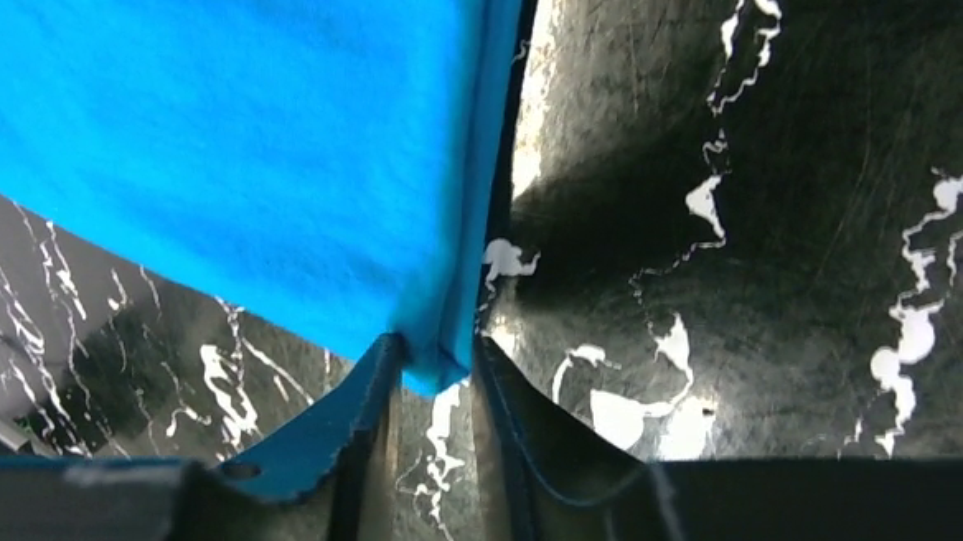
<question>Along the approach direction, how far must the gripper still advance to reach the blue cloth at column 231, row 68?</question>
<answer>41 mm</answer>
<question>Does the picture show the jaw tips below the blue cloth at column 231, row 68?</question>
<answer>yes</answer>
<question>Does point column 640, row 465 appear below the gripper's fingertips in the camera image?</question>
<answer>yes</answer>
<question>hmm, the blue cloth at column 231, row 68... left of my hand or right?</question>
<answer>left</answer>
